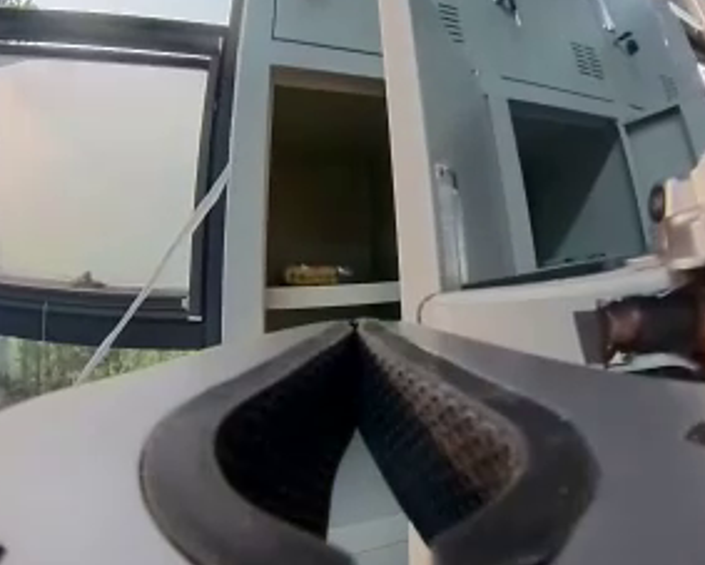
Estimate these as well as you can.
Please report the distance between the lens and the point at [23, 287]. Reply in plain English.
Looks like 83.4 cm.

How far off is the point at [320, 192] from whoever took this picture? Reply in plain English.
73.2 cm or so.

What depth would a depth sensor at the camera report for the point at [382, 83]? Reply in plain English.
It's roughly 36.2 cm from the lens.

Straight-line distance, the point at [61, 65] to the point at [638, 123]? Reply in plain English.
Estimated: 153.4 cm.

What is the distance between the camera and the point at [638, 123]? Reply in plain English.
46.5 cm or so.

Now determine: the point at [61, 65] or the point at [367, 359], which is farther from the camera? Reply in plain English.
the point at [61, 65]

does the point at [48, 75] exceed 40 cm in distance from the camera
Yes

